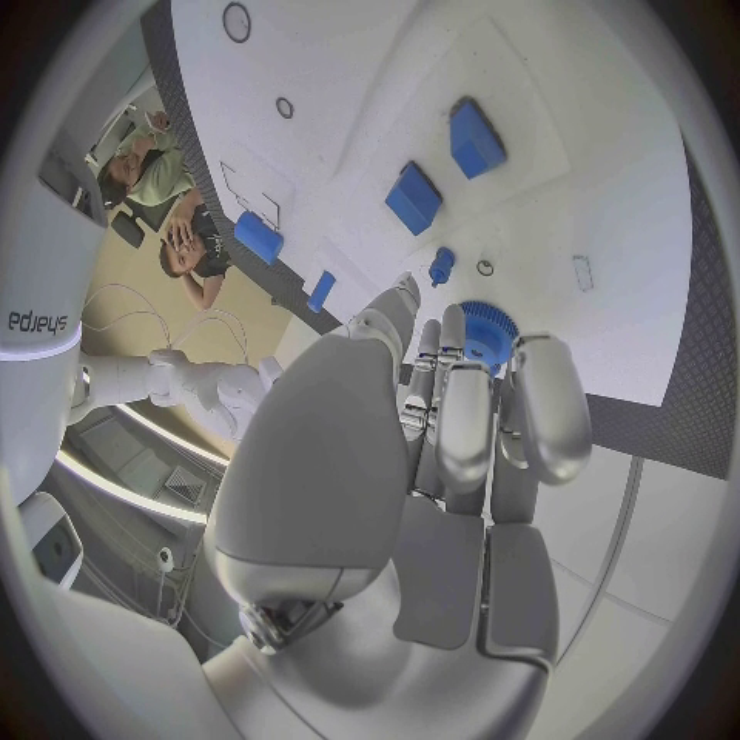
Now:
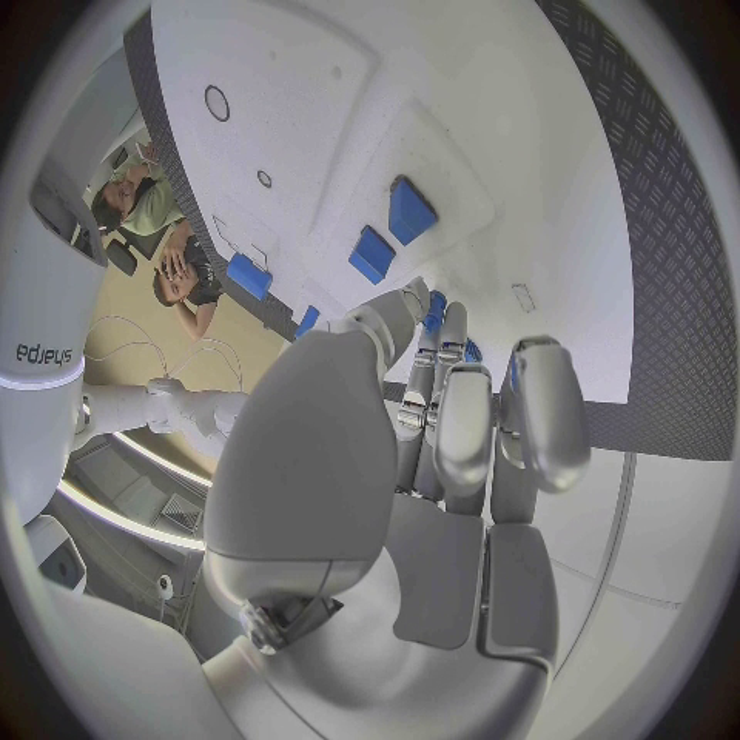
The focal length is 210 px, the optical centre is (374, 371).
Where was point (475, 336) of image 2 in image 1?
[520, 315]
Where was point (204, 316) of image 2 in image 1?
[211, 289]
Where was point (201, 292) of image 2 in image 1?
[208, 264]
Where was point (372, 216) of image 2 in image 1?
[419, 149]
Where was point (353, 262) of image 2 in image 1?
[392, 202]
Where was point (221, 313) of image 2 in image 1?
[228, 285]
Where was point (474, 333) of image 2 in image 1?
[519, 312]
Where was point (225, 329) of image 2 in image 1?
[233, 301]
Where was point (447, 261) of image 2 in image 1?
[503, 217]
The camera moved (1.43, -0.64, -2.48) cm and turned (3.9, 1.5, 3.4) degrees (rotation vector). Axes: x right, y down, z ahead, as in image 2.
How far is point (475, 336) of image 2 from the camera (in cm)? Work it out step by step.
In image 1: (520, 315)
Lens distortion: too large to triangulate
Depth by eye: about 15.3 cm
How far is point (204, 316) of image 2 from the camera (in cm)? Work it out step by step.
In image 1: (211, 289)
Lens distortion: too large to triangulate
Depth by eye: about 113.4 cm
